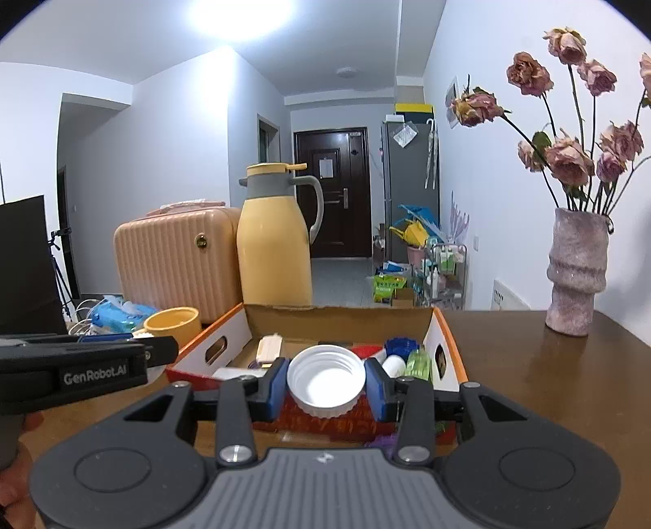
- Give me the range from the camera to the brown table near (549, 379). Use a full sentence.
- The picture puts the brown table near (549, 379) at a depth of 34 centimeters.
- Tell me which of the white screw cap near (326, 381) and the spot at pixel (164, 130) is more distant from the lens. Use a full sentence.
- Depth comparison of the white screw cap near (326, 381) and the spot at pixel (164, 130): the farther is the spot at pixel (164, 130).
- Which is the far one, the spot at pixel (325, 440) or the spot at pixel (562, 339)? Use a full sentence.
- Comparing the spot at pixel (562, 339) and the spot at pixel (325, 440), the more distant object is the spot at pixel (562, 339).
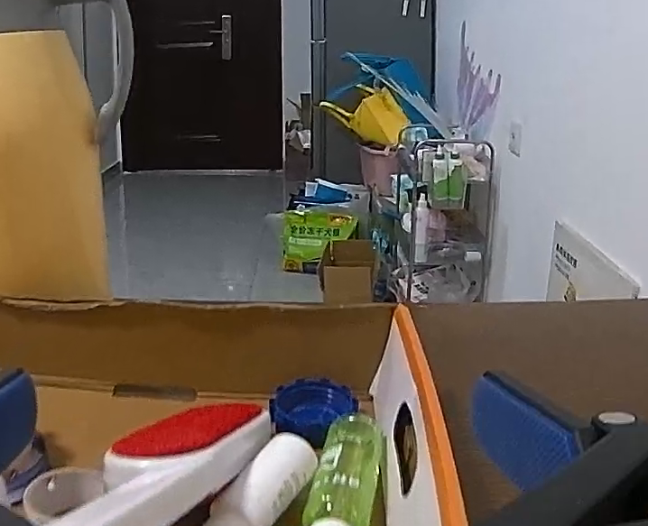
- Give me the range from the camera to the blue cap near (313, 401). Use a full sentence.
- The picture puts the blue cap near (313, 401) at a depth of 42 centimeters.
- Tell me which of the green bottle near (345, 473) and the spot at pixel (124, 457) is more distant from the lens. Use a full sentence.
- Depth comparison of the green bottle near (345, 473) and the spot at pixel (124, 457): the farther is the green bottle near (345, 473).
- Which is the far one, the spot at pixel (353, 209) or the white bottle near (268, 482)? Use a full sentence.
- Comparing the white bottle near (268, 482) and the spot at pixel (353, 209), the more distant object is the spot at pixel (353, 209).
